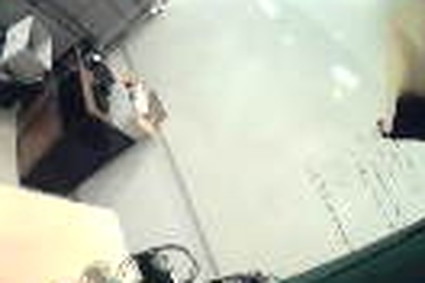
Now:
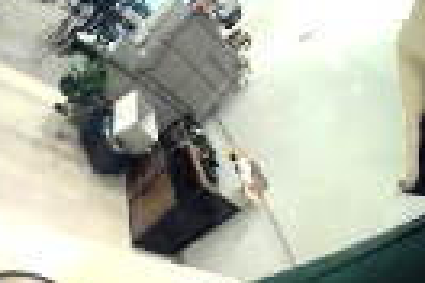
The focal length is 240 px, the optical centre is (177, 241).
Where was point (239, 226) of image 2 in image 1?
[133, 160]
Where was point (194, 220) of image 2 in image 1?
[86, 154]
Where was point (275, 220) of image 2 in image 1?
[171, 153]
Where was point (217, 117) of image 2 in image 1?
[121, 45]
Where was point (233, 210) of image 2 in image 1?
[127, 142]
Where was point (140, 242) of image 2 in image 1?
[28, 180]
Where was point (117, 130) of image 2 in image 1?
[5, 57]
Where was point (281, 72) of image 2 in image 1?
[201, 5]
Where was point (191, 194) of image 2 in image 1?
[79, 124]
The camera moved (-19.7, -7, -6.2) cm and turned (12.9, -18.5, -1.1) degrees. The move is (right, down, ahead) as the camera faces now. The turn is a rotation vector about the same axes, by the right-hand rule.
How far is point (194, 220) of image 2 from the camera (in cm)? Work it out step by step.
In image 1: (86, 154)
Lens distortion: too large to triangulate
Estimated depth ≈ 165.0 cm
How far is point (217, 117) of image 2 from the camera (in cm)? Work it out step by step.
In image 1: (121, 45)
Lens distortion: too large to triangulate
Estimated depth ≈ 207.0 cm
